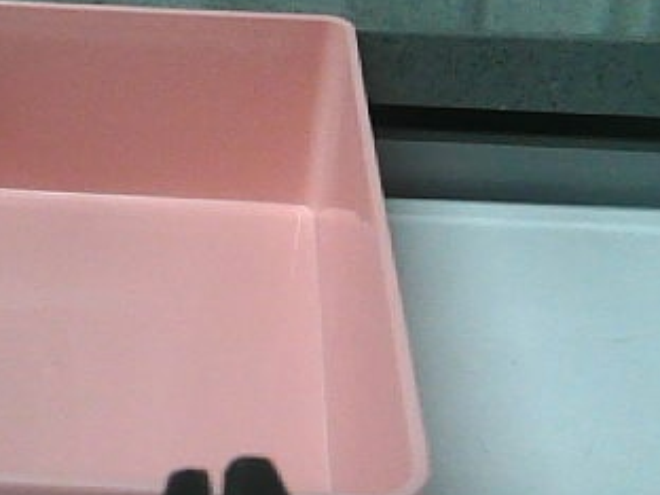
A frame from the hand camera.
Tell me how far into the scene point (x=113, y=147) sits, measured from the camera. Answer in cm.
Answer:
51.2 cm
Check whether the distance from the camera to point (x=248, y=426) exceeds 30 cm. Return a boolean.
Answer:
True
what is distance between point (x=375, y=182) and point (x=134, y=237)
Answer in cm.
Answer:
18.2 cm
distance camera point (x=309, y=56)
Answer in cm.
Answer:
49.2 cm
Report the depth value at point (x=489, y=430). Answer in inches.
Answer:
15.9 in
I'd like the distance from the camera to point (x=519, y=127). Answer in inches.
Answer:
21.3 in
